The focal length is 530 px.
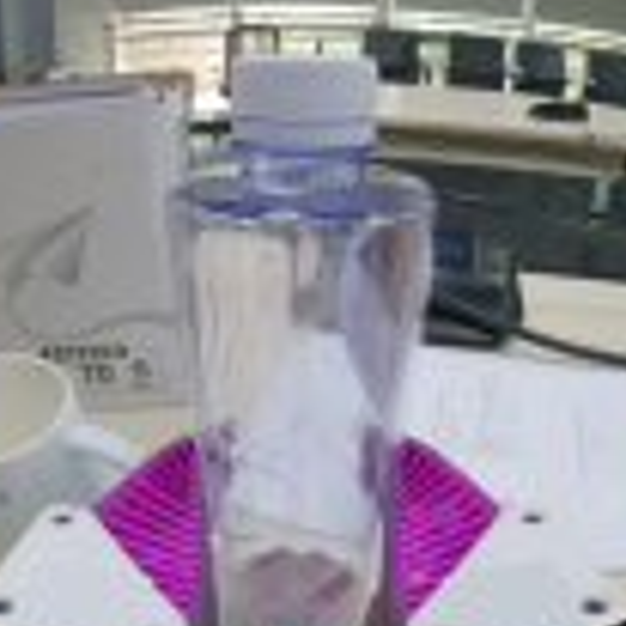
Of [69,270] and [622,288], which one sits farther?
[622,288]

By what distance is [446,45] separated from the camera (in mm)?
4063

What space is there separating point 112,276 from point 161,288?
0.103 ft

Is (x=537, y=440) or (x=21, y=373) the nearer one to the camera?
(x=21, y=373)

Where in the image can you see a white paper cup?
(3,452)

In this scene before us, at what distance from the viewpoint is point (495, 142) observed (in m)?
1.426

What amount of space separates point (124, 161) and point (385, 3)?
4736 millimetres

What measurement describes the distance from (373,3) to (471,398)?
4.702m

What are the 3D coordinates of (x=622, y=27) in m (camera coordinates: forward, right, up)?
(3.954, 3.083, 2.632)

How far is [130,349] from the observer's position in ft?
1.110

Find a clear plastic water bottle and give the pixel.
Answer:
[300,343]

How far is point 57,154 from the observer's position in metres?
0.265

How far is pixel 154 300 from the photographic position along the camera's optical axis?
1.063 feet

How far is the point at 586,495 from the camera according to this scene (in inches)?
11.64

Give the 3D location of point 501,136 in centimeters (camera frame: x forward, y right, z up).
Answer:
(140.6, 55.0, 49.3)

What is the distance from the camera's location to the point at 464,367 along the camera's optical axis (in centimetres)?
42.3

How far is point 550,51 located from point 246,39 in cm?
271.2

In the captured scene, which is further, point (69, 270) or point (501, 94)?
point (501, 94)

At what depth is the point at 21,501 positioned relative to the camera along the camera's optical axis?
7.85 inches
